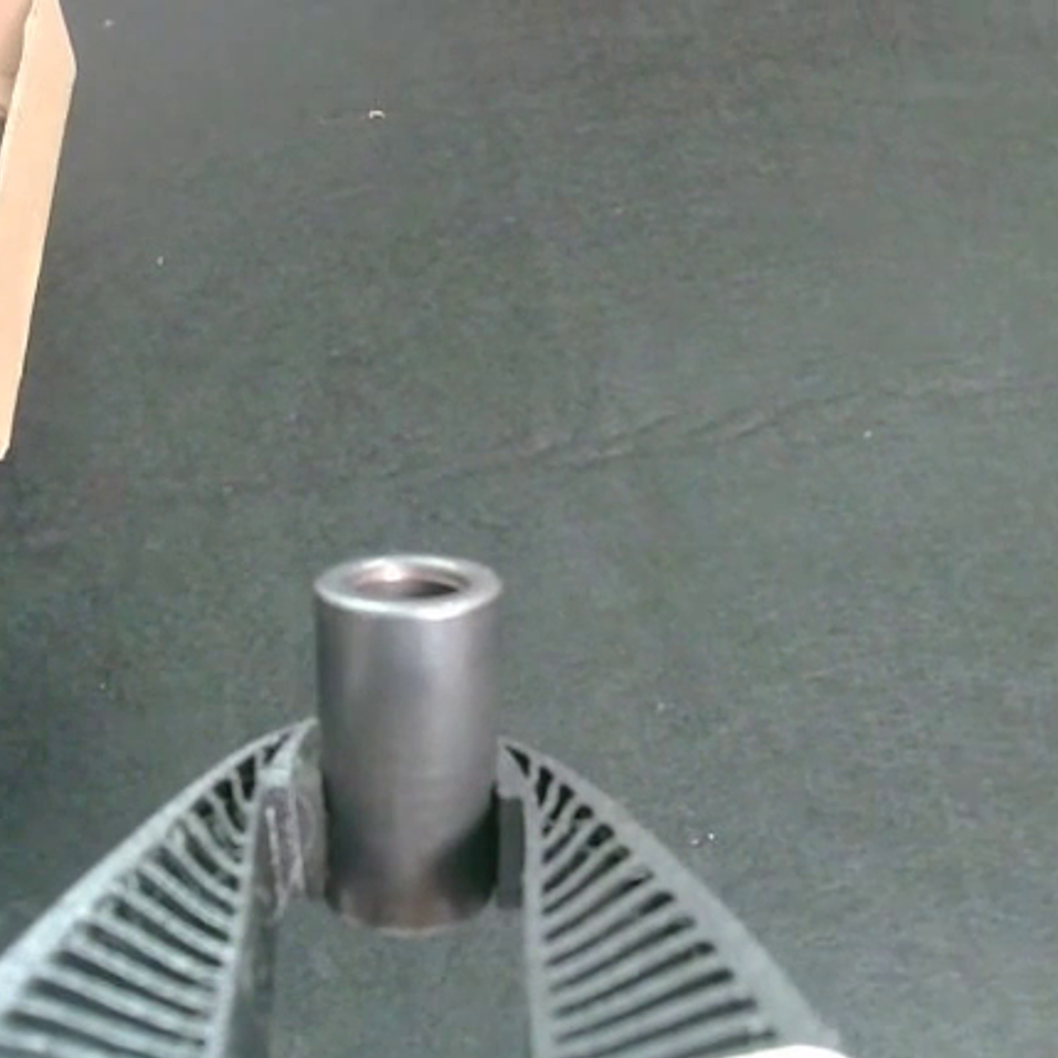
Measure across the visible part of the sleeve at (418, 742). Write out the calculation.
Physical span ~ 1.9 cm
Endpoints: (321, 742), (494, 742)
Span in pixels = 494 - 321 = 173 px
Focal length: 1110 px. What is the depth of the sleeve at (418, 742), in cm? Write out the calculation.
Depth = focal length * physical span / span in pixels = 1110 * 1.9 / 173 = 12.2 cm
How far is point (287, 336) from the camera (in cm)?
32.8
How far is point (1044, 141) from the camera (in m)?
0.383
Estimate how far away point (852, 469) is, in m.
0.319
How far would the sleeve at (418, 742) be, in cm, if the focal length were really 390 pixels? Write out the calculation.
Depth = focal length * physical span / span in pixels = 390 * 1.9 / 173 = 4.3 cm
